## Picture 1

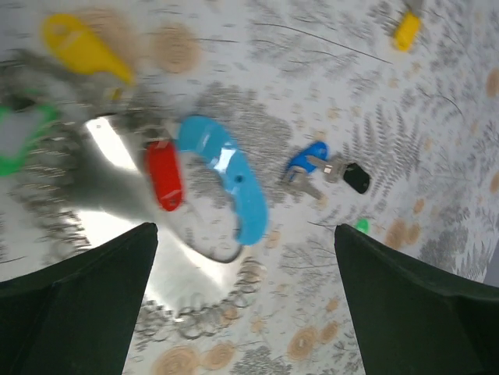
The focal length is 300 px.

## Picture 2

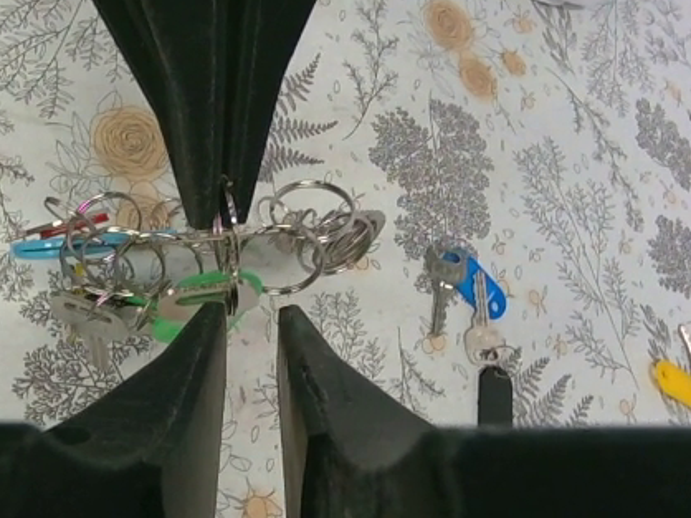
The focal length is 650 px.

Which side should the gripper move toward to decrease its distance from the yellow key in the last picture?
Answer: Right
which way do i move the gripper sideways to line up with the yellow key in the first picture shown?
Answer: Left
